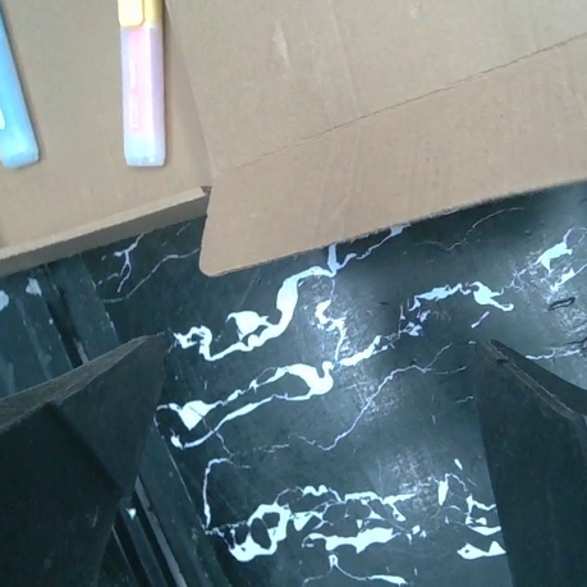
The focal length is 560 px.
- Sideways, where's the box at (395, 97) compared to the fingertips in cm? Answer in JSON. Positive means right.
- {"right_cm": 2.8}
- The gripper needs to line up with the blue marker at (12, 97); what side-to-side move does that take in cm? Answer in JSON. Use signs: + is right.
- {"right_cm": -18.9}
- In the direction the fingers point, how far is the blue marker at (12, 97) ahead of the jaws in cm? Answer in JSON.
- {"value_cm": 22.1}
